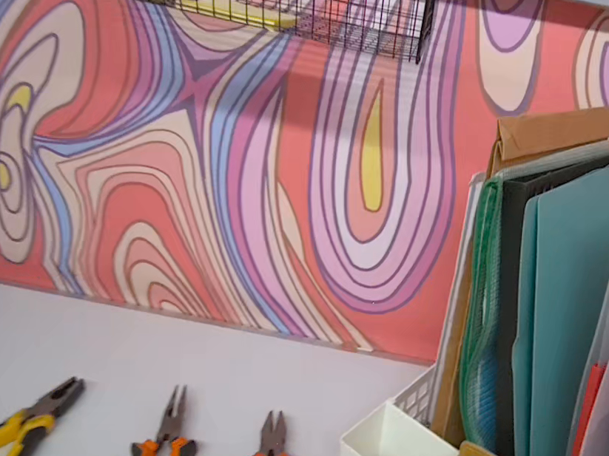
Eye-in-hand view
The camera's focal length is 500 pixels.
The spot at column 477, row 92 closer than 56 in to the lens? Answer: yes
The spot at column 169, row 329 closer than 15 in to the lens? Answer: no
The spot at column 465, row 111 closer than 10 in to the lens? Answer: no
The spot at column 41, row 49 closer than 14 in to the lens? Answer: no
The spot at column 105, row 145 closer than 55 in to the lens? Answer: yes
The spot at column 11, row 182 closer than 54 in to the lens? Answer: yes
